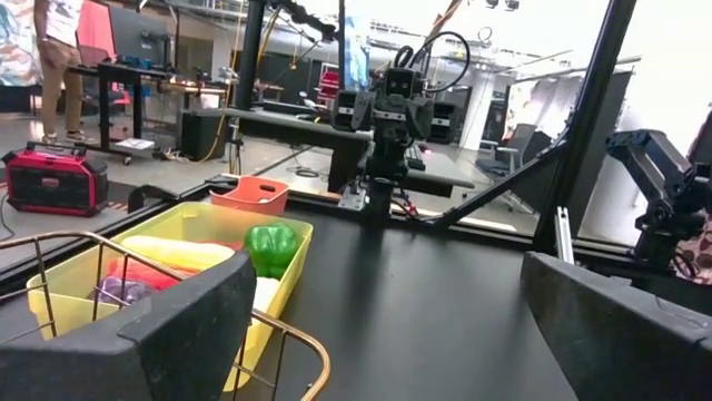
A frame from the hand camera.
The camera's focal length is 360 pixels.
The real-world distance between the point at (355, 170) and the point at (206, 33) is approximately 173.0 inches.
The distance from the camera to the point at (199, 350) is 3.0 inches.
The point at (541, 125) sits 160.9 inches from the camera.
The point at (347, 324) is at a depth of 16.1 inches.
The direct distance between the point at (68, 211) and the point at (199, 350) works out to 127.5 inches.
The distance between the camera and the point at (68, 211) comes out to 101.2 inches.
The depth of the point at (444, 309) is 18.8 inches.
